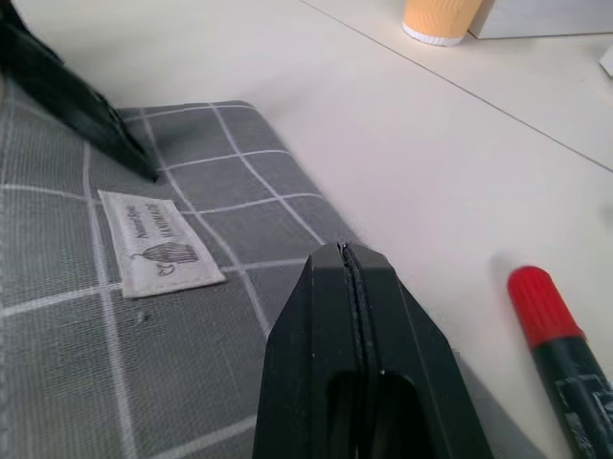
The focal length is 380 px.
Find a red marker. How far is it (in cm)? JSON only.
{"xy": [556, 345], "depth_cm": 13.7}
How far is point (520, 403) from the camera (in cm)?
13.2
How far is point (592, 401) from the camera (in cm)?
12.4
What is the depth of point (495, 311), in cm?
15.5
